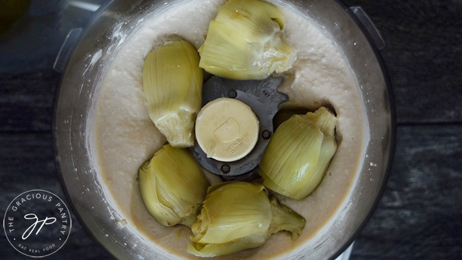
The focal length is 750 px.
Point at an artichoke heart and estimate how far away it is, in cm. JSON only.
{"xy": [239, 219], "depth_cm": 43.1}
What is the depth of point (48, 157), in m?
0.548
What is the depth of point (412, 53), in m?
0.546
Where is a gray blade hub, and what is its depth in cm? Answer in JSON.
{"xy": [258, 105], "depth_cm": 46.2}
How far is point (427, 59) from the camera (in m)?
0.548
